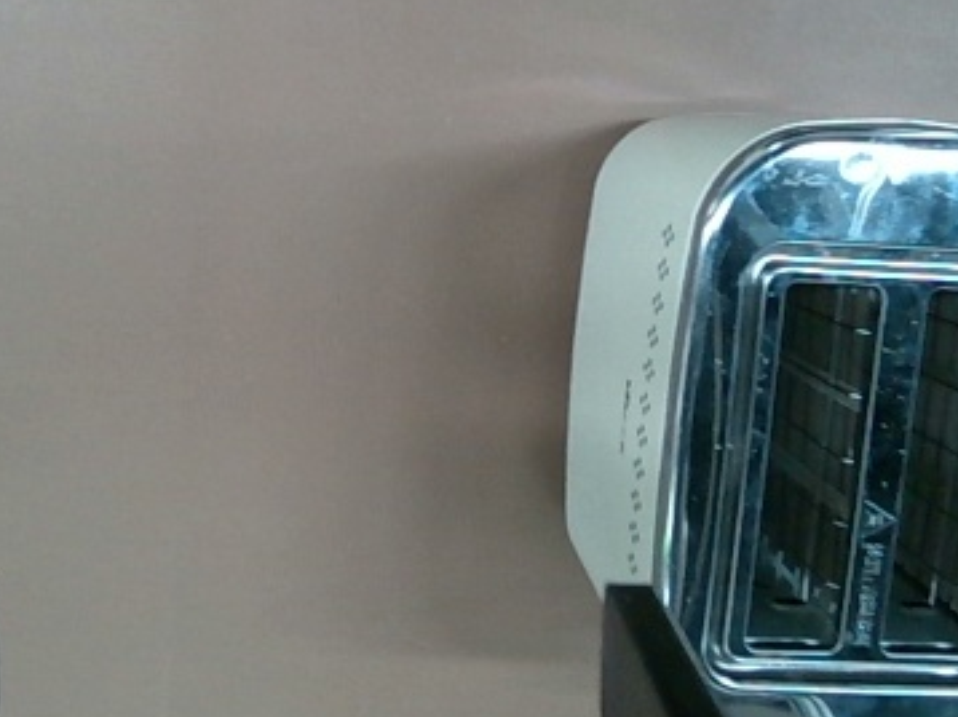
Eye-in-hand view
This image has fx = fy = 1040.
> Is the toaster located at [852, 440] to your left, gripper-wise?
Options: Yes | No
No
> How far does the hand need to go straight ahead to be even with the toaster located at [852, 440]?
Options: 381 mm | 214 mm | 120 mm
214 mm
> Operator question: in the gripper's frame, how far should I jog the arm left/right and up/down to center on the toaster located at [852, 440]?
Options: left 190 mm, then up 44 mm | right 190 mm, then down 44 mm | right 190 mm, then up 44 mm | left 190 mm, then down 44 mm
right 190 mm, then down 44 mm
